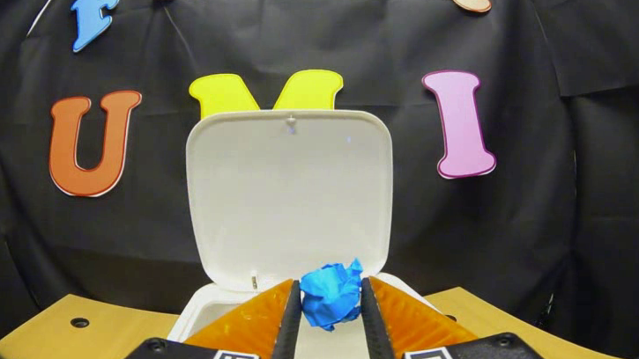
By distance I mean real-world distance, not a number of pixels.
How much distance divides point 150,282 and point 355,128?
61.0cm

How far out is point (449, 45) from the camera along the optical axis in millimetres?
620

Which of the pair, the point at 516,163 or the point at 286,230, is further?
the point at 516,163

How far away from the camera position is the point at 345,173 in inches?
9.77

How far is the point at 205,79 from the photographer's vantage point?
0.563 metres

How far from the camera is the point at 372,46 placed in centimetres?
62.0

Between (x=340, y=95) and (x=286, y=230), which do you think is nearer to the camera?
(x=286, y=230)

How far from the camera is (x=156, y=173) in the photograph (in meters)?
0.545

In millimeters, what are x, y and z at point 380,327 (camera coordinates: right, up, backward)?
(21, -62, -89)

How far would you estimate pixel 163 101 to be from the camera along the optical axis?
0.547 meters

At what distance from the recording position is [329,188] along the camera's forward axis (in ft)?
0.816

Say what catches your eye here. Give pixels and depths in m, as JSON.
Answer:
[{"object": "blue crumpled paper", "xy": [332, 292], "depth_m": 0.123}]

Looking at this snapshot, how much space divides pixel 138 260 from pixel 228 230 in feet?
1.523

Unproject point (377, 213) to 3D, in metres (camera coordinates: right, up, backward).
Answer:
(0.053, -0.036, -0.253)

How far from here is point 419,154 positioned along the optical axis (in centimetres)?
62.4

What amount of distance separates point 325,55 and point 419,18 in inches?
12.26

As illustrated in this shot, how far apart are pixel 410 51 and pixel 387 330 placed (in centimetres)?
71.6
